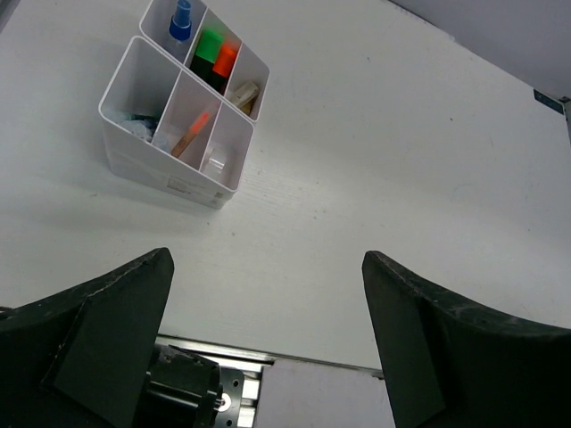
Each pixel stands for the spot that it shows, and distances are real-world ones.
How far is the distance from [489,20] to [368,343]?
2.404 ft

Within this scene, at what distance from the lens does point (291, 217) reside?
1.618 ft

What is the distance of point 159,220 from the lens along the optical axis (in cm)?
42.3

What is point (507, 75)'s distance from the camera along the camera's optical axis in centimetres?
81.8

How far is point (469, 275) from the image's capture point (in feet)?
1.941

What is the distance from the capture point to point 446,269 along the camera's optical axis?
0.576 metres

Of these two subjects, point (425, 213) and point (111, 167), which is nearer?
point (111, 167)

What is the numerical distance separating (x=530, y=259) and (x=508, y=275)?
80 mm

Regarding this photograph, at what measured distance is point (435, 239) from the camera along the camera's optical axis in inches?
23.06

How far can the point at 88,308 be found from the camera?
86mm

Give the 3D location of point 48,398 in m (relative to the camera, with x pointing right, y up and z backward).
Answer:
(-0.048, -0.038, -0.072)

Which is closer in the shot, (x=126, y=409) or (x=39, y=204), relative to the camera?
(x=126, y=409)

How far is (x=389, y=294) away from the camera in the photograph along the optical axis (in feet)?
0.372

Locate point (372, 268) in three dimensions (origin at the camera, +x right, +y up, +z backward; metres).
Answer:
(0.036, -0.020, -0.135)

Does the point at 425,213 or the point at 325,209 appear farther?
the point at 425,213

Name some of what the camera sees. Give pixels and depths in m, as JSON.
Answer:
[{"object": "orange cap", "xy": [227, 58], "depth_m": 0.435}, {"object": "pink pen", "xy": [192, 135], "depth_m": 0.403}, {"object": "green cap", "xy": [211, 44], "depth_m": 0.420}, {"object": "tan block", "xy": [244, 91], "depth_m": 0.482}, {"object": "blue-capped bottle", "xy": [181, 18], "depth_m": 0.368}, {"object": "metal rail", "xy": [223, 352], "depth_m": 0.410}]

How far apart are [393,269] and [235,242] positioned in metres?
0.350

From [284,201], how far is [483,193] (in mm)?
420
